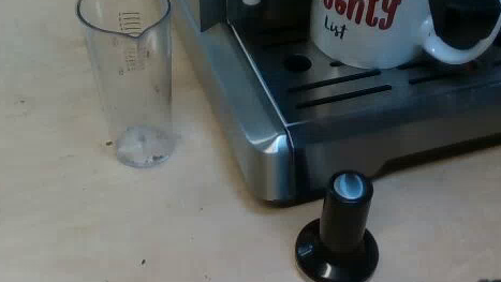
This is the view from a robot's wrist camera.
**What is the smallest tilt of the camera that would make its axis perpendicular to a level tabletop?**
Approx. 45 deg

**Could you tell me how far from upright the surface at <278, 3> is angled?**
Approx. 2 deg

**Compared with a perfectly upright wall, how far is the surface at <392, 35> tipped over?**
Approx. 3 deg

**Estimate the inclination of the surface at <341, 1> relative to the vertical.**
Approx. 2 deg

